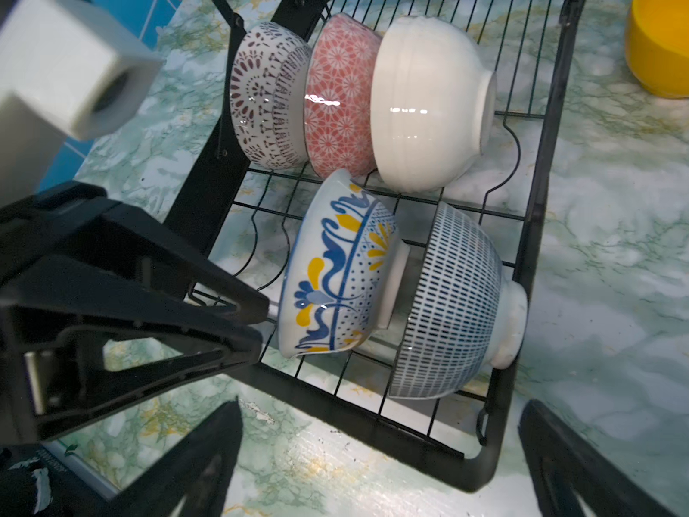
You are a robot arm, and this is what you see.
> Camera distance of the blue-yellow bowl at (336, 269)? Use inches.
About 5.9 in.
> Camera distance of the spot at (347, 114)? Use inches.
About 7.9 in.
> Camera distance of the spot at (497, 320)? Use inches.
About 5.6 in.
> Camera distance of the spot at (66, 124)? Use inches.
About 3.5 in.
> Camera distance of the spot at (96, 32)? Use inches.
About 3.3 in.
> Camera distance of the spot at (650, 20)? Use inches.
About 8.4 in.
